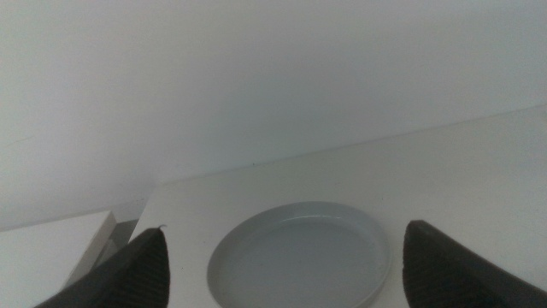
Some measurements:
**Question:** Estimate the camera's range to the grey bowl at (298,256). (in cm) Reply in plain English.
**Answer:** It's roughly 41.8 centimetres from the lens.

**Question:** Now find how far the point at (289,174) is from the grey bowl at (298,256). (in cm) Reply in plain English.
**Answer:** Somewhere around 19.9 centimetres.

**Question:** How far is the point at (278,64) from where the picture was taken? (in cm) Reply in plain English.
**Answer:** It's roughly 59.3 centimetres from the lens.

